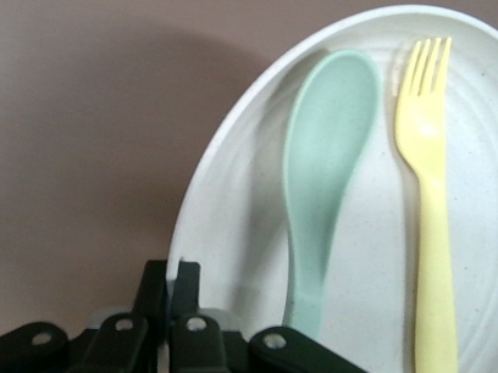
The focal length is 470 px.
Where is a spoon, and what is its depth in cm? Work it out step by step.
Pixel: (337, 100)
Edges: (288, 286), (351, 50)
Size in the image = sqrt((351 - 288)^2 + (286 - 50)^2) = 244 px
True size: about 9.6 cm
Depth = focal length * true size / size in the image = 470 * 9.6 / 244 = 18.5 cm
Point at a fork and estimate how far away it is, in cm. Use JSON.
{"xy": [421, 96], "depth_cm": 20.0}
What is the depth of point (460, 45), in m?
0.196
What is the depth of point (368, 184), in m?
0.207
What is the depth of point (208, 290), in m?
0.182
